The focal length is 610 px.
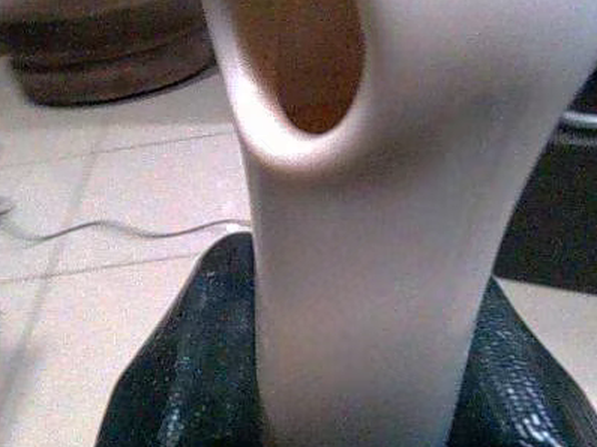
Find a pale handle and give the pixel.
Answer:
(395, 141)

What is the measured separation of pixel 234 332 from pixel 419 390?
20mm

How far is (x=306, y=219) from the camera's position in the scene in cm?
5.4

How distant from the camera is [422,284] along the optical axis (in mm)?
53

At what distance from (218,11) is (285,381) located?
37 millimetres

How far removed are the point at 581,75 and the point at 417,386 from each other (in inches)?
1.30

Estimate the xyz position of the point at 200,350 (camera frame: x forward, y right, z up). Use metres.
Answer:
(0.062, -0.010, -0.013)

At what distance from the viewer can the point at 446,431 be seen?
61 mm

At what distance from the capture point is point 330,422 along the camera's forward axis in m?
0.06

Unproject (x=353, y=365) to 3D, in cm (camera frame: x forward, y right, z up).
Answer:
(5.5, 0.5, -1.3)

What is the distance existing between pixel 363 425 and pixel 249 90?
0.110 ft

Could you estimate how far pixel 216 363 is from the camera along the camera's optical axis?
6.1 centimetres

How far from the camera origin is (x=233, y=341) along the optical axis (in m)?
0.06

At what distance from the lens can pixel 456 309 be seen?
2.19 inches

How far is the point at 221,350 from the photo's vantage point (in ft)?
0.20
